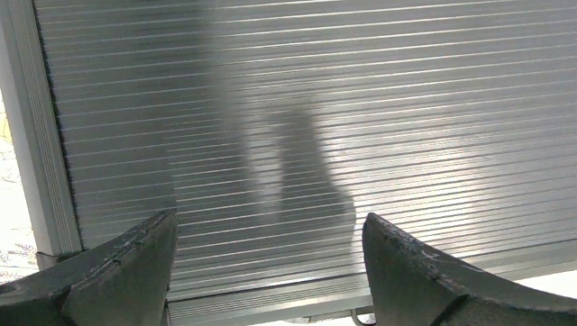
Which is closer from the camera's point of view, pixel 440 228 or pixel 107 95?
pixel 107 95

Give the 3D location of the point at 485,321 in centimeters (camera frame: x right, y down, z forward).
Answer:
(3.2, 2.6, 6.3)

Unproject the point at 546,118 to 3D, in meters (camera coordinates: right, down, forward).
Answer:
(0.109, -0.019, 0.168)

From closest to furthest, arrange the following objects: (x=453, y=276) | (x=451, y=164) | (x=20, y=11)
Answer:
(x=453, y=276)
(x=20, y=11)
(x=451, y=164)

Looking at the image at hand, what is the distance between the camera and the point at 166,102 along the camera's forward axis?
141mm

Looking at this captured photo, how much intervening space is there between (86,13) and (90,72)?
2.0 cm

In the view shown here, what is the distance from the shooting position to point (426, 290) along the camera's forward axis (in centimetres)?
8.6

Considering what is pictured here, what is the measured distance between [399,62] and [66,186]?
135 millimetres

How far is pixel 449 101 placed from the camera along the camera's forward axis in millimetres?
159

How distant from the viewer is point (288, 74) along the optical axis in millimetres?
146

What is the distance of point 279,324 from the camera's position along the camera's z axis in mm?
272

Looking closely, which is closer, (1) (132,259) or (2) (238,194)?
(1) (132,259)

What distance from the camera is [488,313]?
6.3 centimetres

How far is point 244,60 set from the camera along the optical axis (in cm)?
14.2

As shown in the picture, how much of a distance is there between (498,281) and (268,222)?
3.56 inches

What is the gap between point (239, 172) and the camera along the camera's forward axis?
0.150m

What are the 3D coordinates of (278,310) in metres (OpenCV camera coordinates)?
(-0.005, 0.063, 0.164)

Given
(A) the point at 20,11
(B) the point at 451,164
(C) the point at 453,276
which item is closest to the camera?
(C) the point at 453,276

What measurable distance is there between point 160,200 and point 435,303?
0.105 m

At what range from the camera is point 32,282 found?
7.8cm

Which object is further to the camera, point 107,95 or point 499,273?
point 499,273

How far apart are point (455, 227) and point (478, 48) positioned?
75mm

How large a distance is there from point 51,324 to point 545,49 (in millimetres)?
191
